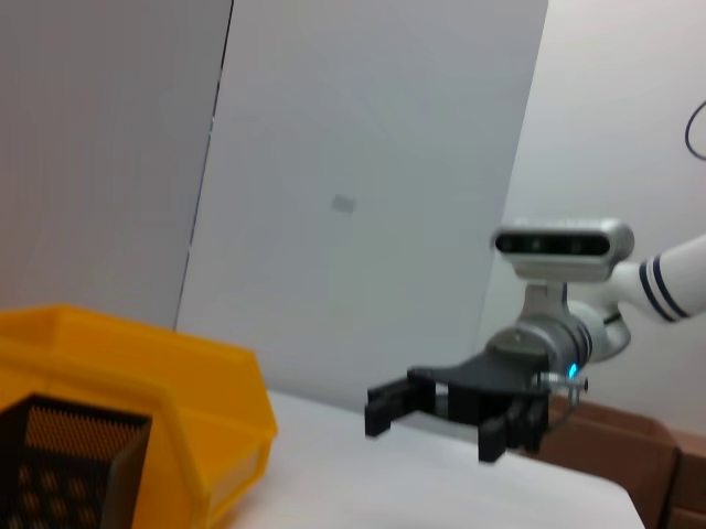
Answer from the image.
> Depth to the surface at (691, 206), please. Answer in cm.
263.8 cm
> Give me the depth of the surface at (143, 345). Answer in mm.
573 mm
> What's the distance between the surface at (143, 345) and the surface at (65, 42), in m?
0.286 m
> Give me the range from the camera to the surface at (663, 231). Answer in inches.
105.5 in
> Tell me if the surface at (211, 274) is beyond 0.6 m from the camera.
yes
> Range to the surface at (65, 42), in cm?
61.4 cm
